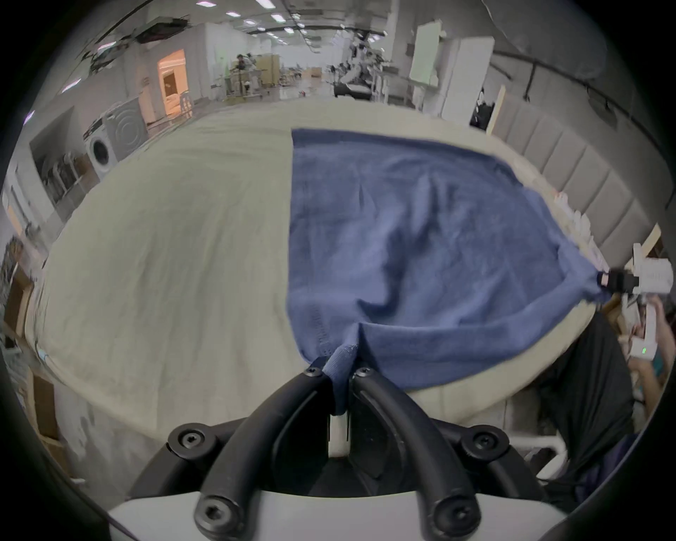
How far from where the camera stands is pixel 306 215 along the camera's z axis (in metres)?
0.213

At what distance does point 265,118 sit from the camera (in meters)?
0.516

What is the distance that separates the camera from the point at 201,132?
17.69 inches

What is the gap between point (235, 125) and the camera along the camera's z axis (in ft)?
1.542

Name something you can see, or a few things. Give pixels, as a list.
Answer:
- navy-blue cotton short-sleeved shirt (420, 249)

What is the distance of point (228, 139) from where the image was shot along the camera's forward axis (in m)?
0.393

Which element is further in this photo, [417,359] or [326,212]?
[326,212]

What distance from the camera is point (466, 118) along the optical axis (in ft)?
6.385

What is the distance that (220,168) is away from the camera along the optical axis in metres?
0.298

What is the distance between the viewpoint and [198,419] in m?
0.104

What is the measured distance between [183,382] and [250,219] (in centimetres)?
19.1

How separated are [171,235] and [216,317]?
0.146 meters

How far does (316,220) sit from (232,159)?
271 mm

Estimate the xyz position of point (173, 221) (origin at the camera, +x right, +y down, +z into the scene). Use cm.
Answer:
(-23.4, -7.1, 21.6)

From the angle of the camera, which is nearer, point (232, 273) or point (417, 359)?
point (417, 359)

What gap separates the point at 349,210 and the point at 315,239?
56 millimetres

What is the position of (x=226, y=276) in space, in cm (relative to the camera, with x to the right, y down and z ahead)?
(-11.2, 0.5, 18.1)
